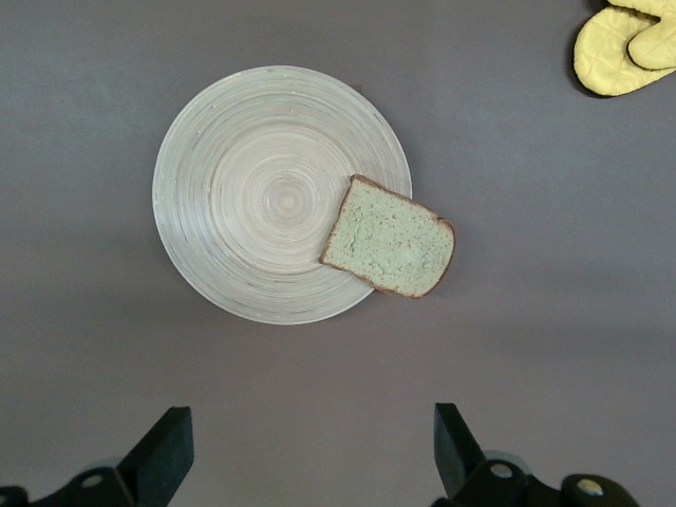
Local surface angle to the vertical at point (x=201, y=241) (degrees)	74
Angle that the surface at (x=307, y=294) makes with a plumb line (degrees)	69
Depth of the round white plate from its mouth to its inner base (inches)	1.0
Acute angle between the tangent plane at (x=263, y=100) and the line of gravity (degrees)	72
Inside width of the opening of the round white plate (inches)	11.2
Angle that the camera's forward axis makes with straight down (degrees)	9
